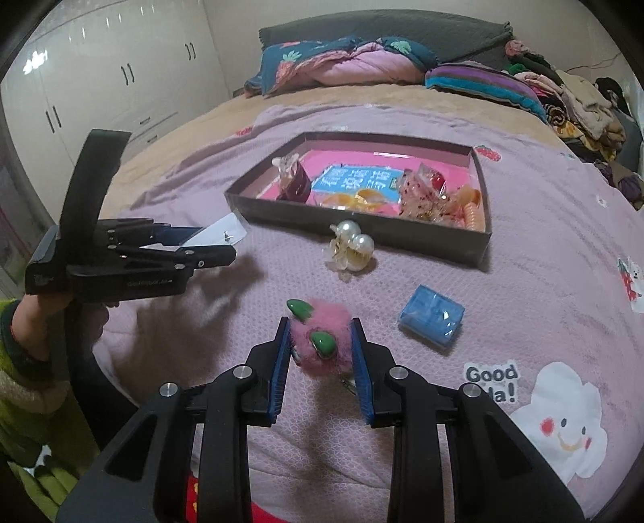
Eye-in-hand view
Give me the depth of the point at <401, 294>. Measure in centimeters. 19.7
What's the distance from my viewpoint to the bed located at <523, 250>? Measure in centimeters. 19.8
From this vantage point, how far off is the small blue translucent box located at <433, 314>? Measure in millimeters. 159
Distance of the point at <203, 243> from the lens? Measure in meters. 0.216
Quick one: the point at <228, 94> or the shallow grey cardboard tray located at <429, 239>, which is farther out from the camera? point at <228, 94>
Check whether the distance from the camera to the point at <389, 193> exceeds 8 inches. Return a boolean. True
